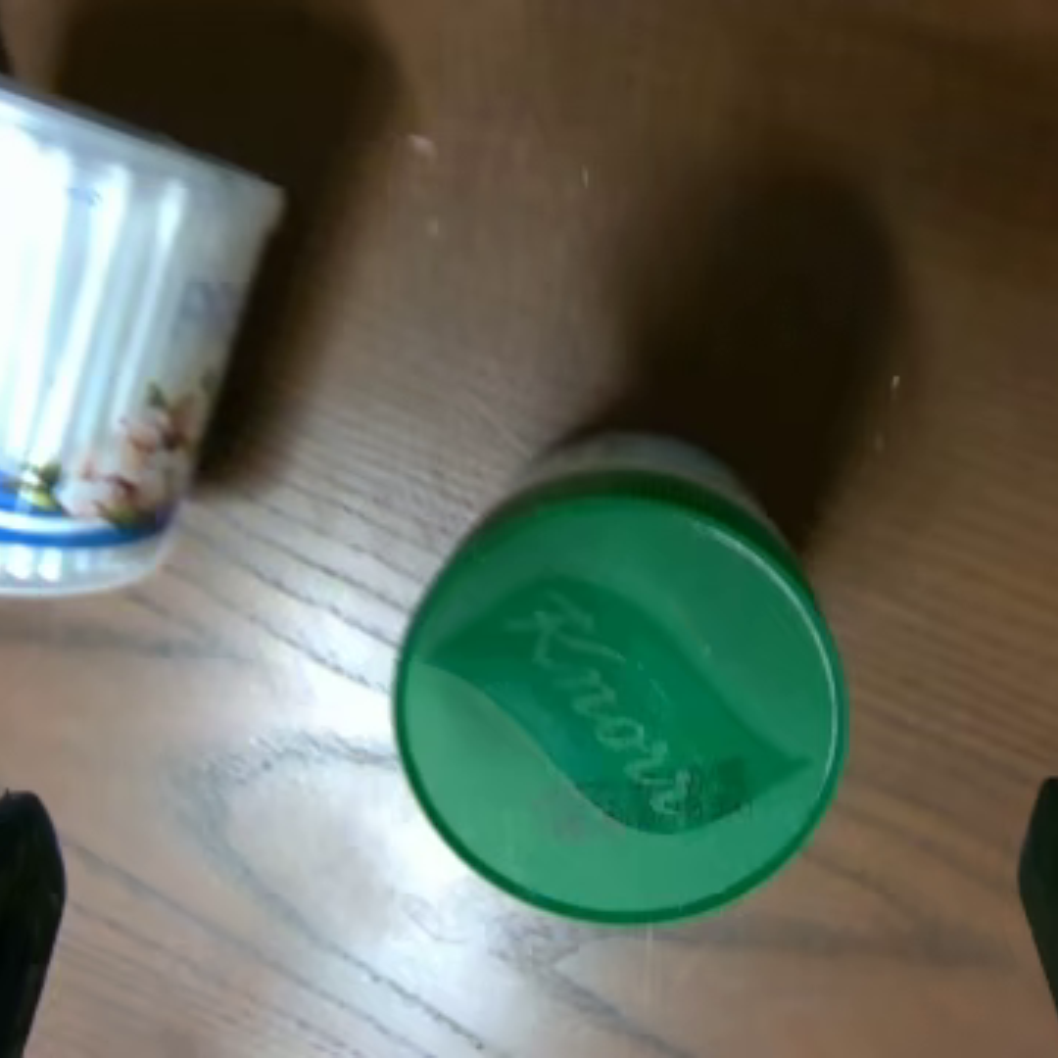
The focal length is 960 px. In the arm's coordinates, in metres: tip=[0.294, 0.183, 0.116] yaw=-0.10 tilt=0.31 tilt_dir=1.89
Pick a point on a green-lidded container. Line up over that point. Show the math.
Green-lidded container: at (621, 677)
Spot straight below the gripper: (562, 725)
Error right in the image ≈ 0.008 m
Error up in the image ≈ 0.008 m
Image right, in the arm's axes = (cos(yaw), sin(yaw)) = (cos(-0.10), sin(-0.10)) = (0.995, -0.100)
Image up, in the arm's axes = (-sin(yaw), cos(yaw)) = (0.100, 0.995)
Move = error right · image right + error up · image up = 0.008 · (0.995, -0.100) + 0.008 · (0.100, 0.995) = (0.009, 0.007) m
Goal = tip + move = (0.294, 0.183) + (0.009, 0.007) = (0.303, 0.190) m
Length of the move = √(0.009² + 0.007²) = 0.011 m
Lined up before moving (within 0.02 m)? 0.011 < 0.02, so yes
